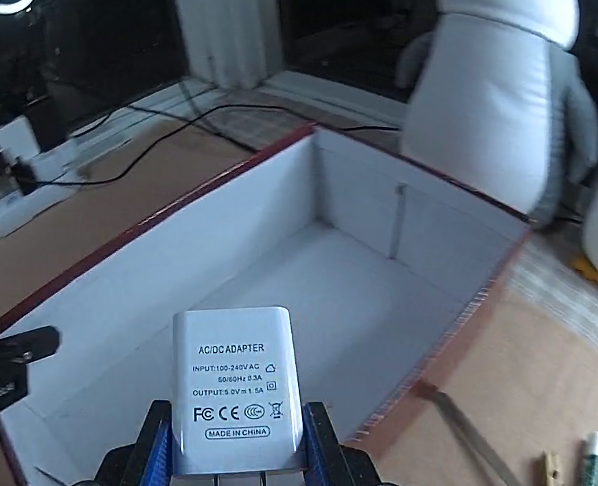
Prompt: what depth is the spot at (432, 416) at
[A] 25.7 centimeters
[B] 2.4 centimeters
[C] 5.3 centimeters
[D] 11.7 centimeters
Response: [A] 25.7 centimeters

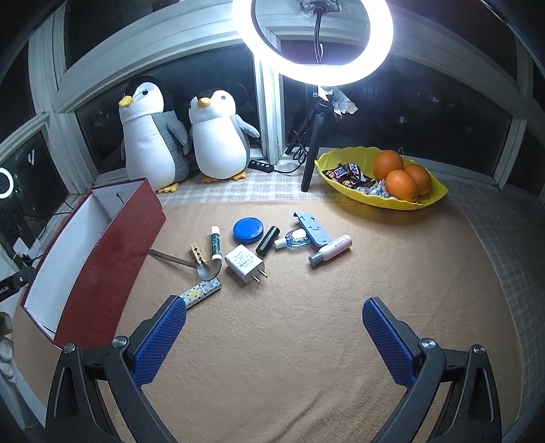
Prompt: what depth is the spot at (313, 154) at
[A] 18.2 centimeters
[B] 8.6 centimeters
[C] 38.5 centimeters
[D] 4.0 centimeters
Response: [C] 38.5 centimeters

